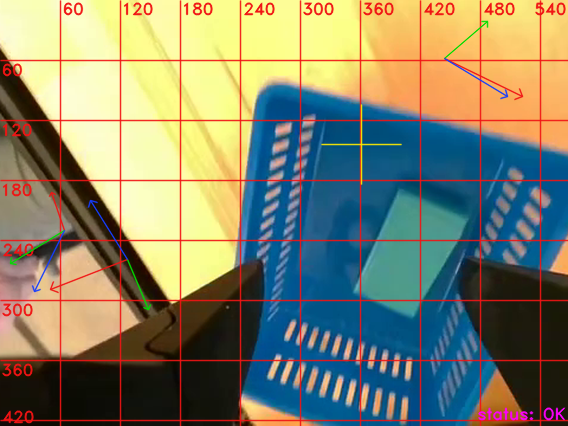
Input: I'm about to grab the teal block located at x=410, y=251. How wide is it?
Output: 33mm
